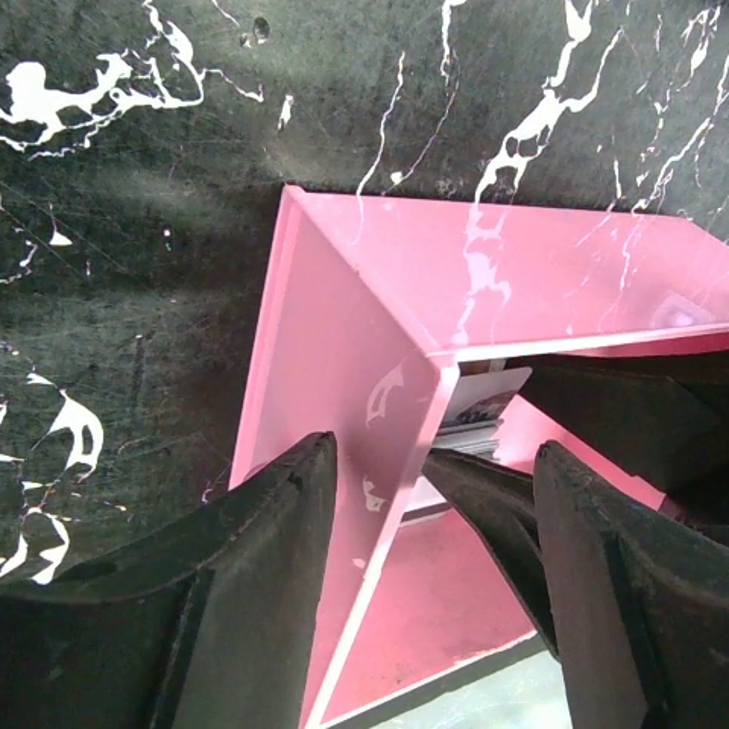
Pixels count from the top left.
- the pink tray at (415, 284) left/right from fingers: 3 mm left
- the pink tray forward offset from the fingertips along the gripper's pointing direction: 22 mm
